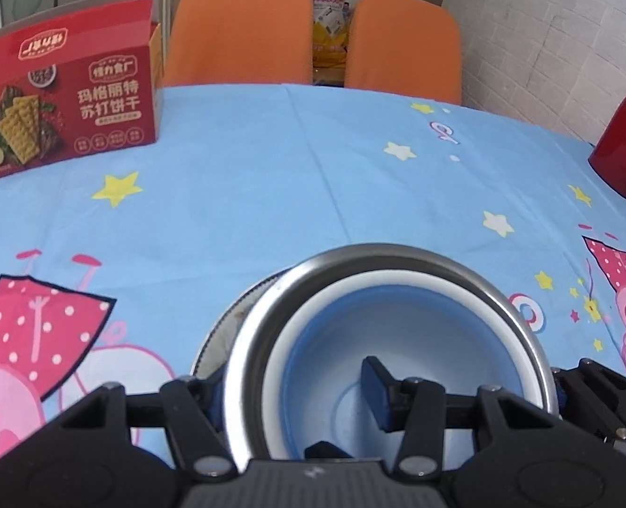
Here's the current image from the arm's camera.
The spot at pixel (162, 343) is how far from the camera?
18.9 cm.
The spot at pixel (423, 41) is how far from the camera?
84.8 cm.
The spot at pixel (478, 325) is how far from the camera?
13.8 cm.
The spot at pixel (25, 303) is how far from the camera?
18.3 cm.
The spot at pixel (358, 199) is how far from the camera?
30.7 cm.
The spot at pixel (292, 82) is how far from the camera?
80.6 cm.
